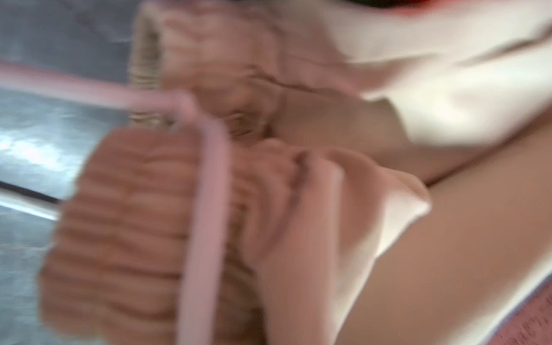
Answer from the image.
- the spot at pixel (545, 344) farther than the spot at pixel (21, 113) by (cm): 54.3
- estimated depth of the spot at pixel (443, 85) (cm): 9.6
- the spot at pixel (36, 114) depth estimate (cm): 9.0
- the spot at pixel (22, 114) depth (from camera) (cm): 8.9
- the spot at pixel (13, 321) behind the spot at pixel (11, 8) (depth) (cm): 5.1
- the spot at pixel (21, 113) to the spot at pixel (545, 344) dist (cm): 98.4
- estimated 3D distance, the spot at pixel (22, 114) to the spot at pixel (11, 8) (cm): 3.3
